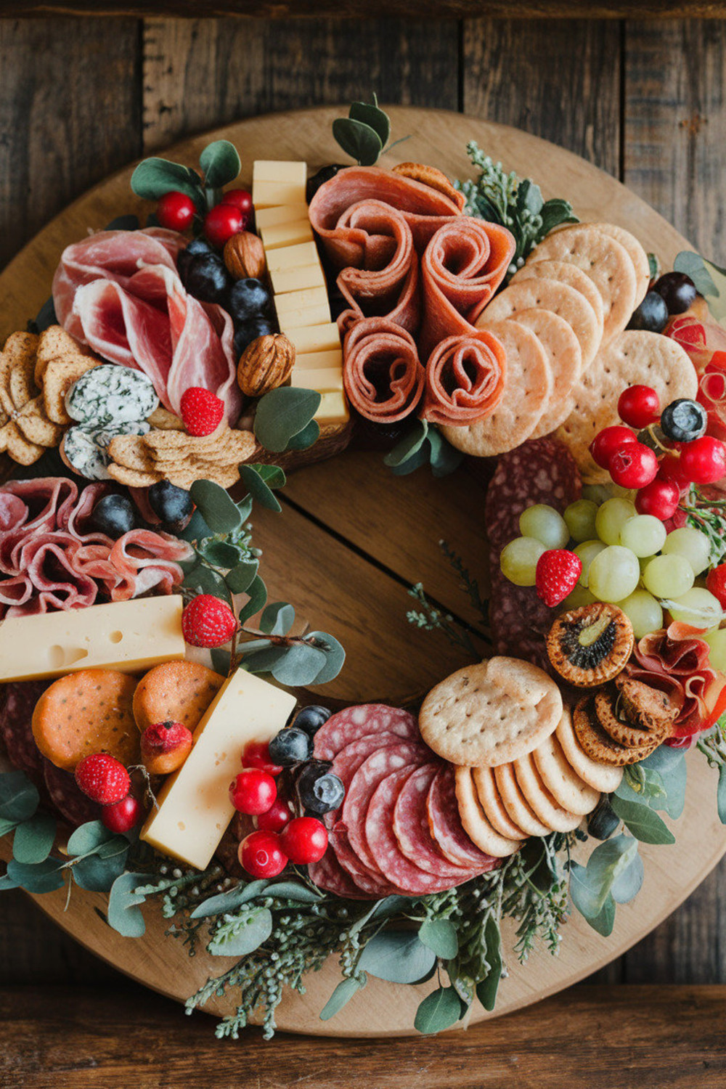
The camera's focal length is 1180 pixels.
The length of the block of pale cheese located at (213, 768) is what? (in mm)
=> 77
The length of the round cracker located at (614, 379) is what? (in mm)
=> 62
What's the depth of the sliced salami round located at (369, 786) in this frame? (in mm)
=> 467
